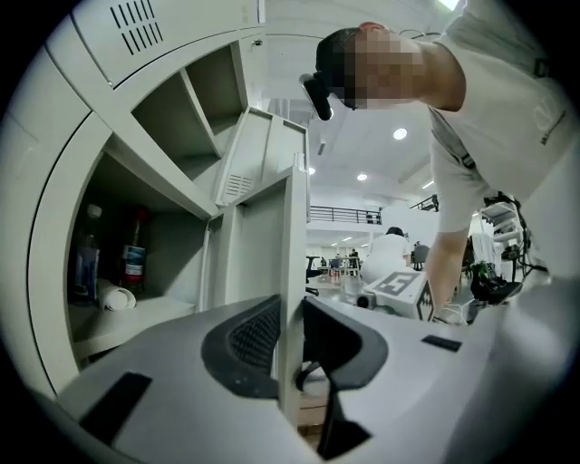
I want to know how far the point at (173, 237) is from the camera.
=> 284 millimetres
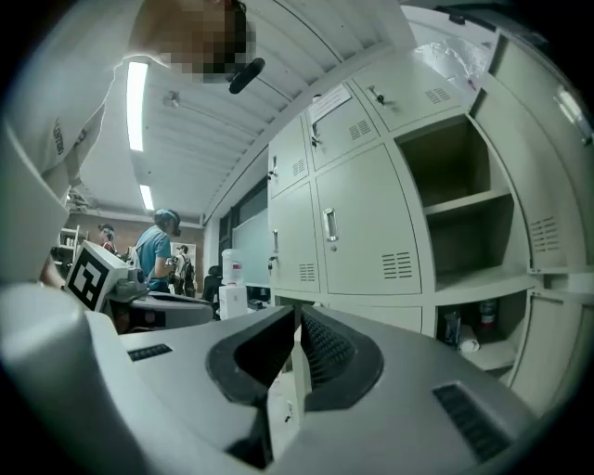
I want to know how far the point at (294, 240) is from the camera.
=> 554 millimetres
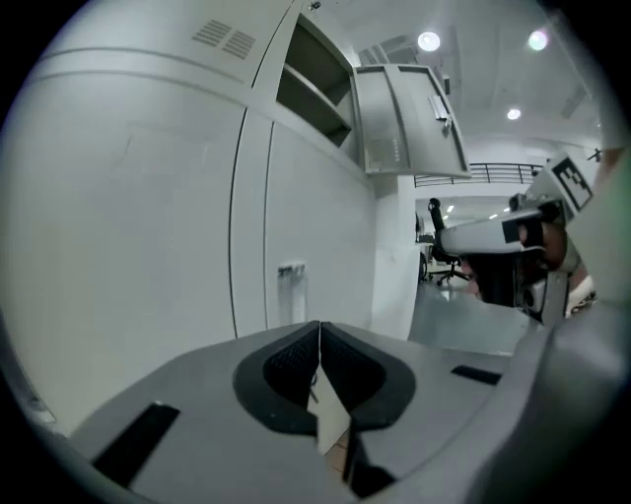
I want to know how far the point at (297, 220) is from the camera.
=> 154 millimetres
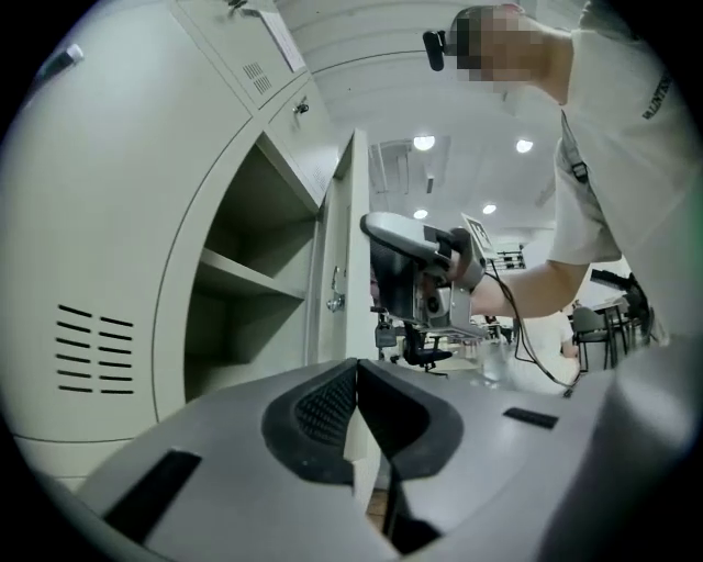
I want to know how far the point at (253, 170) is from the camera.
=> 270 millimetres
